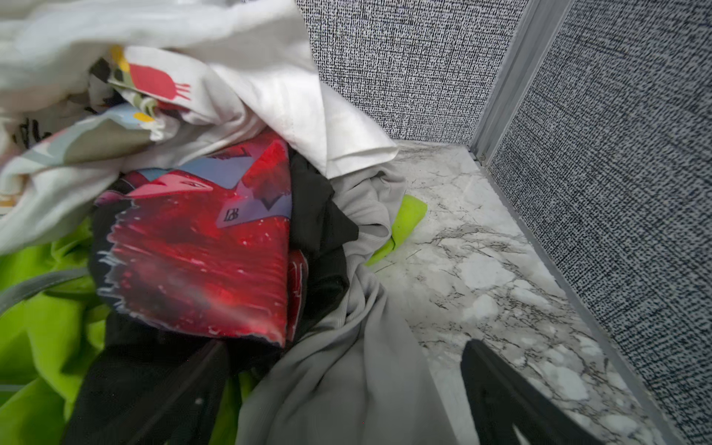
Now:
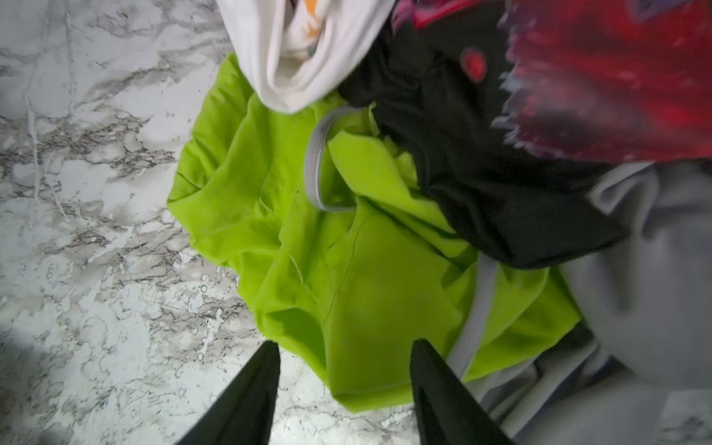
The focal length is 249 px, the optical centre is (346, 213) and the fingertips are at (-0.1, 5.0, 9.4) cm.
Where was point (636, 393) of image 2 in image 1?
out of view
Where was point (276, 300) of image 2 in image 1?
out of view
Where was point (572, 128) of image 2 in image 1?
[160, 302]
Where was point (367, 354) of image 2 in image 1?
out of view
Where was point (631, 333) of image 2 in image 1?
out of view
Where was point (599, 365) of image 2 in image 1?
out of view
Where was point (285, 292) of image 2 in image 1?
out of view
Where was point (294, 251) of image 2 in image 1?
out of view
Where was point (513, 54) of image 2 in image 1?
[112, 237]
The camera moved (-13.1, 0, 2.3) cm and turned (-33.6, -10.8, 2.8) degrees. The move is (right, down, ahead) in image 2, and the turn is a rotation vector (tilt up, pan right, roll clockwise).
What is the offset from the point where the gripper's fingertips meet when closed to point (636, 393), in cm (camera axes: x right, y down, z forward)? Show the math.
In image 1: out of view, so can't triangulate
Estimated depth ≈ 13.3 cm
Right of the camera ≈ 15.5 cm
Down from the camera ≈ 9.0 cm
From the fingertips = (right, down, depth) - fingertips = (15.5, 9.0, 13.3) - (-0.1, 5.0, 9.4) = (15.6, 4.0, 3.9) cm
Would the fingertips close on that exact spot? no
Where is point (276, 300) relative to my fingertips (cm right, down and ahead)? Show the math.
In image 1: out of view, so can't triangulate
Estimated depth ≈ 16.8 cm
Right of the camera ≈ -4.7 cm
Down from the camera ≈ 5.5 cm
From the fingertips = (right, down, depth) - fingertips = (-4.7, 5.5, 16.8) - (-0.1, 5.0, 9.4) = (-4.6, 0.5, 7.4) cm
Would the fingertips close on that exact spot? no
